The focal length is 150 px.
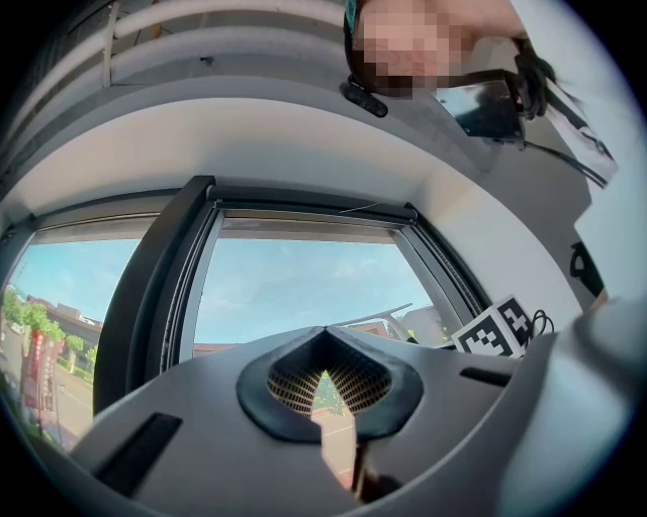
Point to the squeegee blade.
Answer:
[376,317]

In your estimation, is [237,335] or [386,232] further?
[386,232]

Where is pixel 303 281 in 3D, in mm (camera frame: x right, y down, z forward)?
(-58, 77, 475)

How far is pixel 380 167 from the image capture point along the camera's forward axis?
1.699 ft

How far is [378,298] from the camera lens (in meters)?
0.526

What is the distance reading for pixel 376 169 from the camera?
1.715ft

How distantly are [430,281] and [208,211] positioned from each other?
2.662ft

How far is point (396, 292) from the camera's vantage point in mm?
567

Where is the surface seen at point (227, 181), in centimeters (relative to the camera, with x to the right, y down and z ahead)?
(-32.1, -25.8, 44.2)

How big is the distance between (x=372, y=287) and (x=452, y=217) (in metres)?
0.445

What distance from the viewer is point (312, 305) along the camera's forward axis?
1.453 ft

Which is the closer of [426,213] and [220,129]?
[220,129]

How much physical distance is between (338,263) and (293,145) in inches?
16.68

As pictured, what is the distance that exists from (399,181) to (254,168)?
1.891 feet

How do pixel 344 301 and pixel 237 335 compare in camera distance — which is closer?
pixel 237 335

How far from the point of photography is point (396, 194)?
2.078 feet

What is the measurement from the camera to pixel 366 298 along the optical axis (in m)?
0.510

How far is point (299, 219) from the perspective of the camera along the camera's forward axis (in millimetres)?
543
